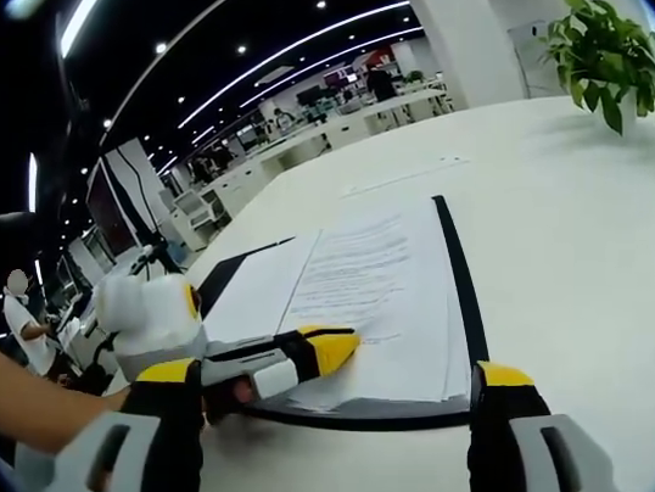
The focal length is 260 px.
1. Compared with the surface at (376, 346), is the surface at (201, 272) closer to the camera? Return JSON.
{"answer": false}
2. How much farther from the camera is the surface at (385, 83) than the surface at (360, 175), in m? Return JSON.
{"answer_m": 3.060}
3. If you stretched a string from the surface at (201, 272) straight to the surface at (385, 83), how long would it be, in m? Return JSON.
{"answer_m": 4.385}
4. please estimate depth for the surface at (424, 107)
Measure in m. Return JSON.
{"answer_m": 4.046}
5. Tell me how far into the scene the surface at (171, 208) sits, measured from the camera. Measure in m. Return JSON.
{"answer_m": 3.278}
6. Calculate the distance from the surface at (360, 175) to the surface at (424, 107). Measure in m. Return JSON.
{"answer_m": 4.533}
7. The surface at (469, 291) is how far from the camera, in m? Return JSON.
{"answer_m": 0.200}
